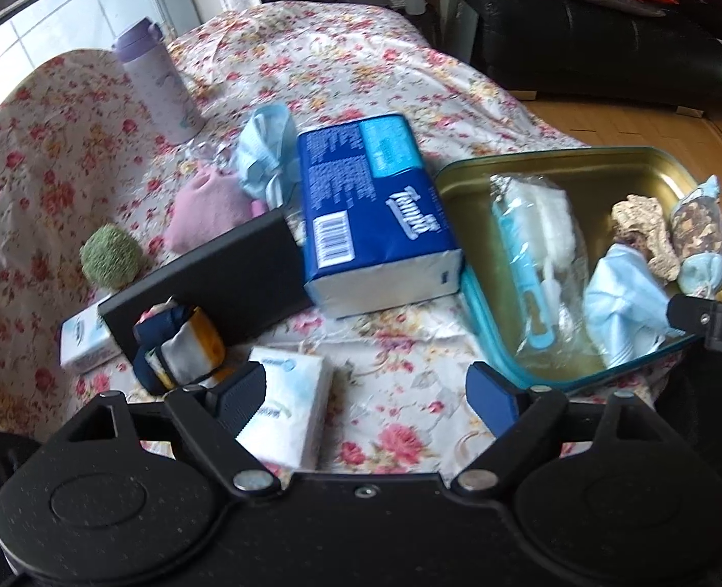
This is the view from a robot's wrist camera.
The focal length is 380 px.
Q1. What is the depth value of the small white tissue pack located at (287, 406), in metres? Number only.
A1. 0.224

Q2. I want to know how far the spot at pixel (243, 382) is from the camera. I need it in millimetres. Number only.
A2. 120

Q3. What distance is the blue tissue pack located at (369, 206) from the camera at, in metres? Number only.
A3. 0.253

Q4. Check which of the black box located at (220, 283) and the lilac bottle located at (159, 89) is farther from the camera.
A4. lilac bottle

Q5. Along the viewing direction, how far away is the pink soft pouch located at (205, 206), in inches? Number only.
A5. 11.9

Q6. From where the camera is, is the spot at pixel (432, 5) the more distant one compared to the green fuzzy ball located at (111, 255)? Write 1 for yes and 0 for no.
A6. 1

